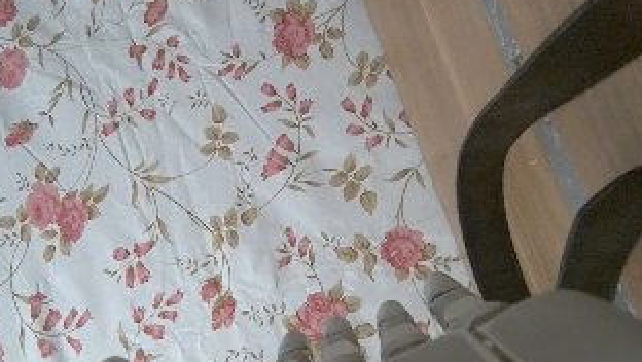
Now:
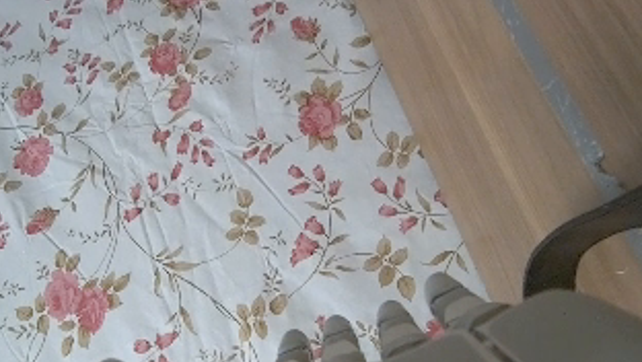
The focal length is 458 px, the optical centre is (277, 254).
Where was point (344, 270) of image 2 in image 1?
[312, 185]
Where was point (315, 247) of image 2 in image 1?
[285, 163]
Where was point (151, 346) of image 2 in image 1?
[129, 254]
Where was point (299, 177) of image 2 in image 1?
[272, 95]
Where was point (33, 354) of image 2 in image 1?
[17, 261]
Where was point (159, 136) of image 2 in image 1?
[135, 51]
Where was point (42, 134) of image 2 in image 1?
[17, 46]
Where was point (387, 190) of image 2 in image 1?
[356, 109]
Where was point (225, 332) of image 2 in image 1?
[198, 240]
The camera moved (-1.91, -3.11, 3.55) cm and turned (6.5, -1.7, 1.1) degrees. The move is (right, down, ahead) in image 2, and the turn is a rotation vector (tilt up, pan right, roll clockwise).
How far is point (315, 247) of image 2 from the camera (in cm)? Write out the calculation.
Same point in image 1: (285, 163)
Lens distortion: small, but non-square pixels can throw off triangulation
Depth by eye ~ 53.1 cm
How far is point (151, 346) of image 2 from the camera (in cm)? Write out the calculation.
Same point in image 1: (129, 254)
Lens distortion: small, but non-square pixels can throw off triangulation
Depth by eye ~ 54.2 cm
